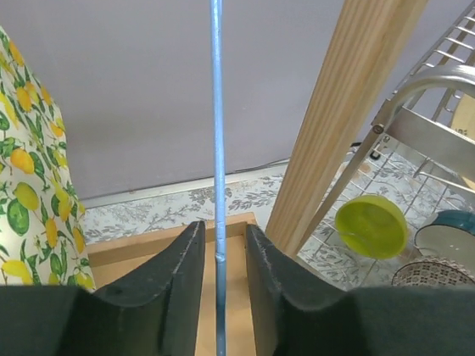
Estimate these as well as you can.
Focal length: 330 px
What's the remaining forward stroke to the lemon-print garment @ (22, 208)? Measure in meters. About 0.046 meters, forward only.
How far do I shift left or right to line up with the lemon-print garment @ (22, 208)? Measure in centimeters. About 13.3 centimeters to the left, I think.
